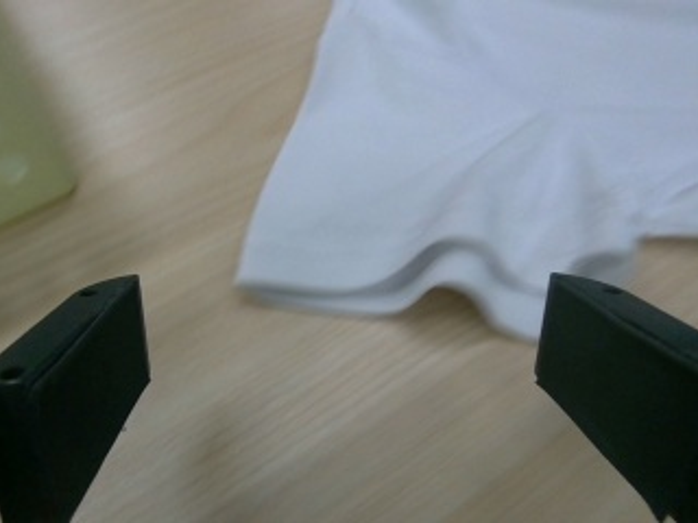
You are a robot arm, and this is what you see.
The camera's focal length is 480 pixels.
> How far is the surface at x=232, y=391 from me, looking through this camera? Measure in m. A rough figure will do. Number only.
0.13
> is the surface at x=627, y=160 more distant from the lens than the surface at x=81, y=59
Reply YES or NO.
NO.
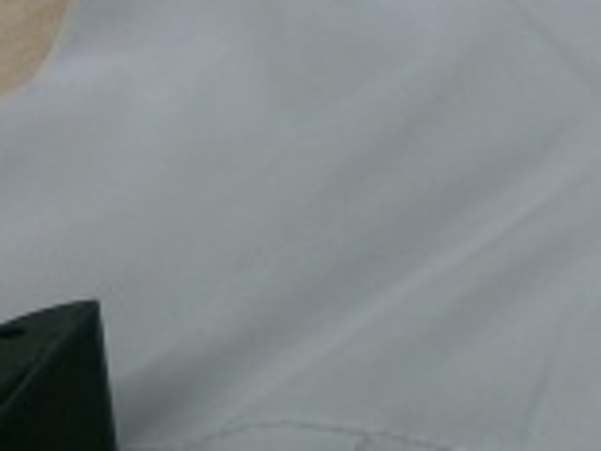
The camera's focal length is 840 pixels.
> How far is the surface at x=479, y=129 from me, looking through this camera? Measure in m. A rough figure will do. Number only.
0.11
> is the surface at x=71, y=1 more distant from the lens than the surface at x=67, y=344
Reply YES or NO.
YES.
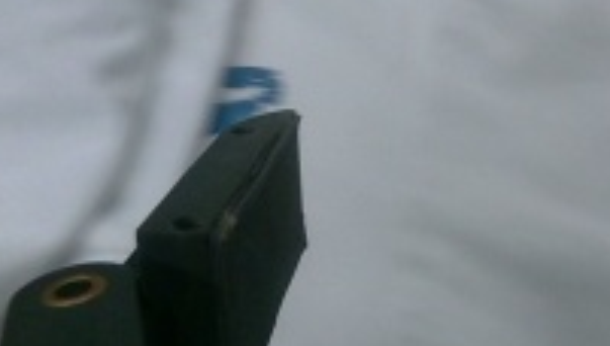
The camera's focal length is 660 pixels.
> How far is the surface at x=462, y=138 from me, looking through this camera? Measure in m. A rough figure will do. Number only.
0.15
> is the surface at x=53, y=168 more distant from the lens than the surface at x=523, y=186
Reply YES or NO.
YES.
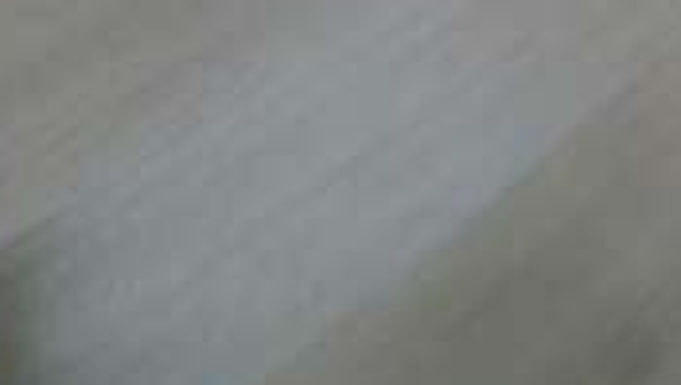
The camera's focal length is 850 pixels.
> How far is the surface at x=472, y=239 from me, looking through this camera? Measure in m. A rough figure will do. Number only.
0.12
> is the surface at x=99, y=293 more distant from the lens than the surface at x=356, y=36
Reply YES or NO.
NO.
